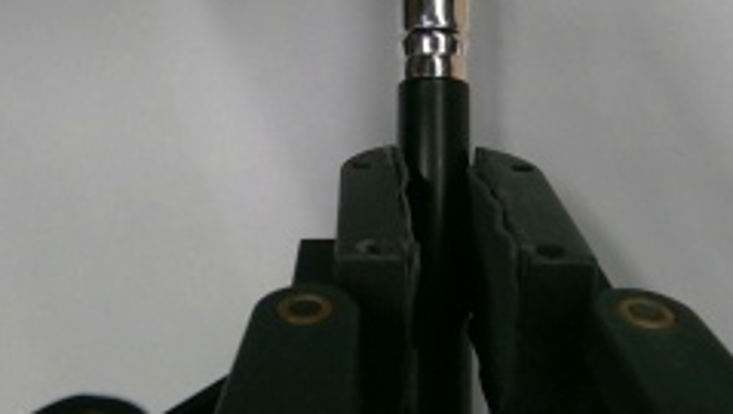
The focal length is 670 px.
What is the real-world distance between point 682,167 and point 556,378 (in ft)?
0.216

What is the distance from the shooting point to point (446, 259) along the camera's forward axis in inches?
3.62

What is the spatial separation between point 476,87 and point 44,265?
91mm

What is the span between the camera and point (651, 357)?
0.205ft

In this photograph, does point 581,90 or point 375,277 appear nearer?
point 375,277

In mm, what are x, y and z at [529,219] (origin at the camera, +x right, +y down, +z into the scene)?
(19, 1, 80)

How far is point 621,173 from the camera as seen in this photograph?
0.404 ft

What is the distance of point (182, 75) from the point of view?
0.134 metres

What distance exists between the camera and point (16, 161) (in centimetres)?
13.4

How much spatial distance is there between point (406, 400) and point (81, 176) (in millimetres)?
85

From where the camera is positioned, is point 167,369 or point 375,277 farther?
point 167,369

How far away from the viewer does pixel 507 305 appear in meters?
0.076

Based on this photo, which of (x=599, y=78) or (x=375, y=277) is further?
(x=599, y=78)

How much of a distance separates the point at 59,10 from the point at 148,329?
2.76 inches

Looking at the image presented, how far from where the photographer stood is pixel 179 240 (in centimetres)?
12.9

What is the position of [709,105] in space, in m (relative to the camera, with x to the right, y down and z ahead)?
(0.064, -0.019, 0.123)

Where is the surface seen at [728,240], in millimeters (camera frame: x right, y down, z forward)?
(65, 6, 120)

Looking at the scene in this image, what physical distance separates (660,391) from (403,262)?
28 millimetres

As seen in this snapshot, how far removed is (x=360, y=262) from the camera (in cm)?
7.3

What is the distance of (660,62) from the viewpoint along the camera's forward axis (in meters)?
0.125
